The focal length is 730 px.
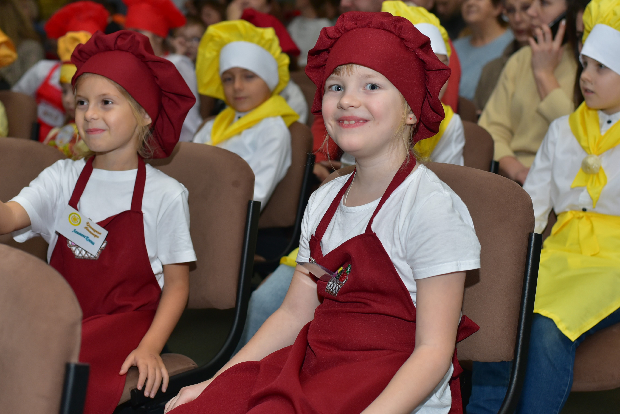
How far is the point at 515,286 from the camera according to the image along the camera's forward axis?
4.43 feet

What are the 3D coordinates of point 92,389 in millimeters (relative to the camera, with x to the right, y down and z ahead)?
(-423, 354, 1424)

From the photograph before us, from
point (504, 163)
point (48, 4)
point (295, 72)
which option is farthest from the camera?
point (48, 4)

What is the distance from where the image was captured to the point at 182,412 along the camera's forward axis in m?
1.20

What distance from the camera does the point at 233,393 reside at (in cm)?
125

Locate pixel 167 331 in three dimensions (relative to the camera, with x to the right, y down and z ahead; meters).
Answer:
(-0.31, 0.27, 1.61)

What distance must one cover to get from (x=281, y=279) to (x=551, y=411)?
827 millimetres

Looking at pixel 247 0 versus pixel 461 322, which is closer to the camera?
pixel 461 322

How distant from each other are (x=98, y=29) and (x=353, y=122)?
2518 mm

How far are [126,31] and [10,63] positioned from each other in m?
2.45

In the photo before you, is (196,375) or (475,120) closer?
(196,375)

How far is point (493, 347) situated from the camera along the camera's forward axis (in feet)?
4.46

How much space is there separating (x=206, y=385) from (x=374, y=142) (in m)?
0.53

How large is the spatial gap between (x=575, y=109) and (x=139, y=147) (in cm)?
138

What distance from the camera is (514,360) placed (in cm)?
137

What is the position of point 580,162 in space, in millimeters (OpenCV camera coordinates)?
(738, -121, 1956)

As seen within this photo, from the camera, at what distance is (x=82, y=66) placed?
5.63 feet

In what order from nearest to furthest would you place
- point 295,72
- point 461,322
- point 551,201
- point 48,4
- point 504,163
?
point 461,322
point 551,201
point 504,163
point 295,72
point 48,4

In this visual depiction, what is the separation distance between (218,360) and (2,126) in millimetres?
2313

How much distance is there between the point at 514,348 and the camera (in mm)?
1361

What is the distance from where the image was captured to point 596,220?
188cm

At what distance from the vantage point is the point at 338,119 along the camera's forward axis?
1331mm

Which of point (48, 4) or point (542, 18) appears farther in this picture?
point (48, 4)
